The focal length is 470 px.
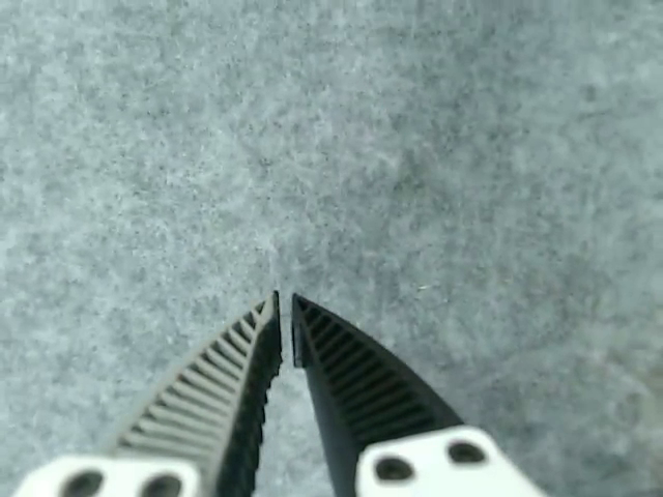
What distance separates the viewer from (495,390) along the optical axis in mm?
144

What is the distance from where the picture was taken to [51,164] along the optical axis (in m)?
0.143

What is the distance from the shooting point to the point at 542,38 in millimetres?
140

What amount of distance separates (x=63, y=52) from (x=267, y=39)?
62 millimetres

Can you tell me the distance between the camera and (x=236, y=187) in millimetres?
143

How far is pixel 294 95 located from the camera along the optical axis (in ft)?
0.465

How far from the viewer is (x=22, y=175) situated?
0.143 meters

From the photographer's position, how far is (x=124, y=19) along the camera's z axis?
14.1cm

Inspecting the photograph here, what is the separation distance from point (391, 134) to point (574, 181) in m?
0.057

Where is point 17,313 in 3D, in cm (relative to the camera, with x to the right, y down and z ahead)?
(-9.6, 2.0, 14.4)

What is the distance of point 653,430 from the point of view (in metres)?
0.144

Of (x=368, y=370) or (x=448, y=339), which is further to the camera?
(x=448, y=339)

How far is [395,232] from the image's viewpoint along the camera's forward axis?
143 millimetres

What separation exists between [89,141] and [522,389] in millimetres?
152

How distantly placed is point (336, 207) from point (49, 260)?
0.089 m

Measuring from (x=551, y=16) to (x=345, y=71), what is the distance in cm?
6.4

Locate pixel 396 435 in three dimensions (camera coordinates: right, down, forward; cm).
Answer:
(1.2, 3.3, 8.2)

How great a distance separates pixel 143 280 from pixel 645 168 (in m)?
0.156

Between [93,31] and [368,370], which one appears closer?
[368,370]

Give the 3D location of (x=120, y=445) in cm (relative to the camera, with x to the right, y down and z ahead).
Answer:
(-3.5, 3.3, 7.8)
